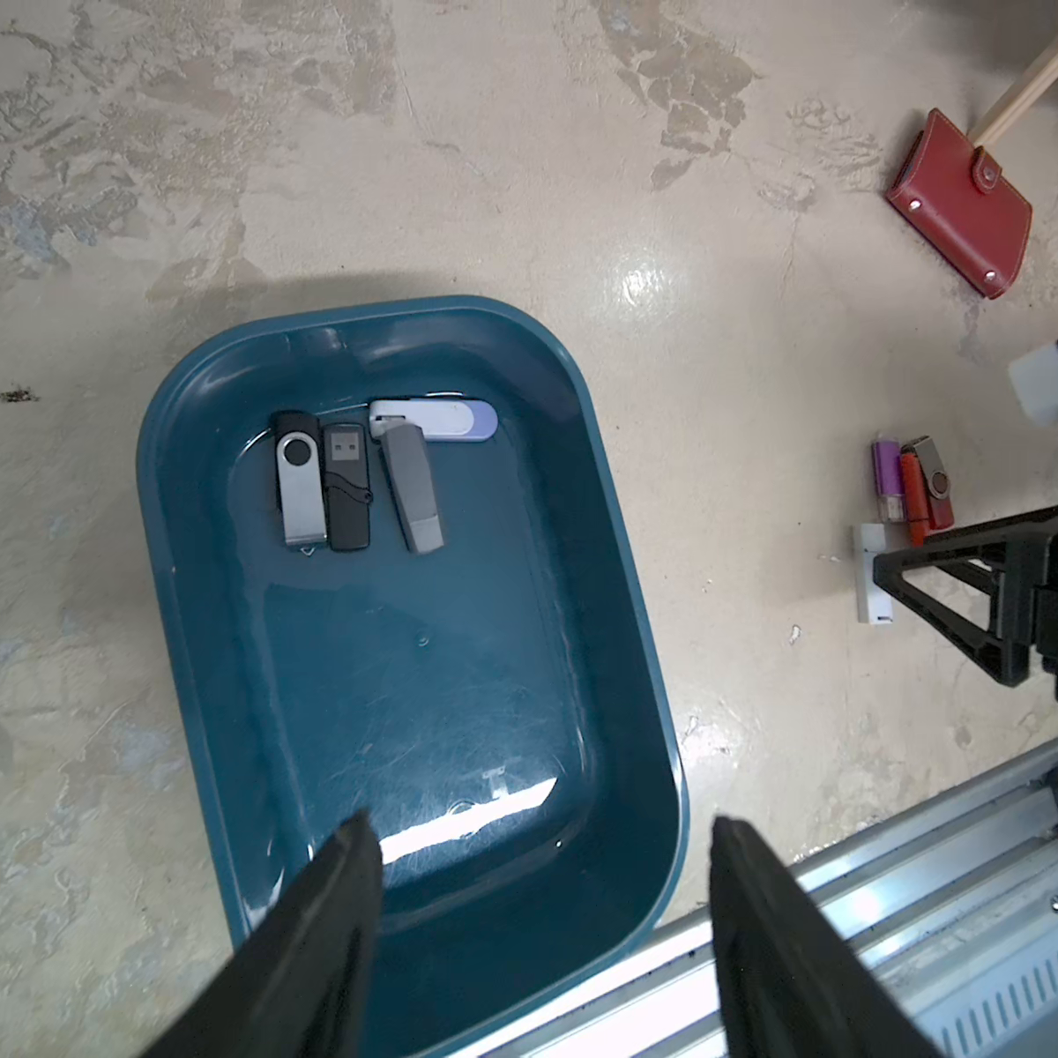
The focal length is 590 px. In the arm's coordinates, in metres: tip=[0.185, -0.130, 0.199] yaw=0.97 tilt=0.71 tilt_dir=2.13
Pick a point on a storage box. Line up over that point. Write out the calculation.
Storage box: pixel (416, 659)
Going straight down, the gripper lands at: (424, 705)
Offset right in the picture ≈ -0.005 m
Offset up in the picture ≈ 0.020 m
Picture right, in the arm's axes = (cos(yaw), sin(yaw)) = (cos(0.97), sin(0.97)) = (0.565, 0.825)
Picture up, in the arm's axes = (-sin(yaw), cos(yaw)) = (-0.825, 0.565)
Move = offset right · picture right + offset up · picture up = -0.005 · (0.565, 0.825) + 0.020 · (-0.825, 0.565) = (-0.019, 0.007) m
New position = tip + move = (0.185, -0.130) + (-0.019, 0.007) = (0.166, -0.123) m
Distance to move = √((-0.019)² + 0.007²) = 0.02025 m
Lined up before the move (within 0.02 m)? 0.02025 ≥ 0.02, so no
